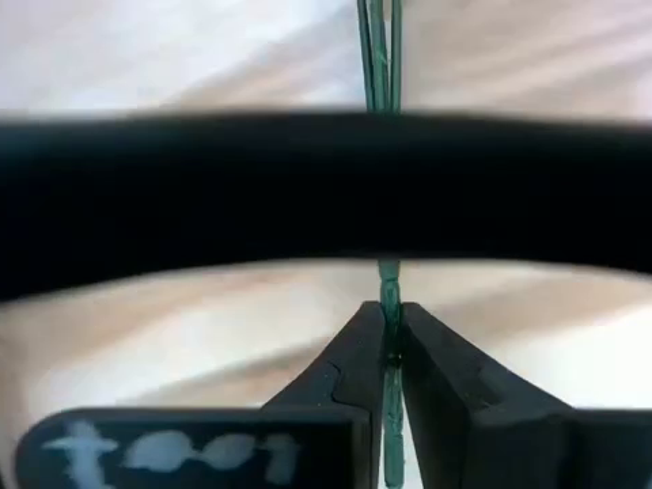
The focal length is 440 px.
<question>How far does the camera sit from the spot at (337, 107)?</question>
<answer>5 in.</answer>
<question>How far does the camera sit from the spot at (453, 314)?</question>
<answer>5 in.</answer>
<question>How far does the camera sit from the spot at (639, 74)?</question>
<answer>4 in.</answer>
<question>How far does the camera sit from the spot at (637, 323)?</question>
<answer>4 in.</answer>
<question>How far does the camera sit from the spot at (249, 86)?</question>
<answer>5 in.</answer>
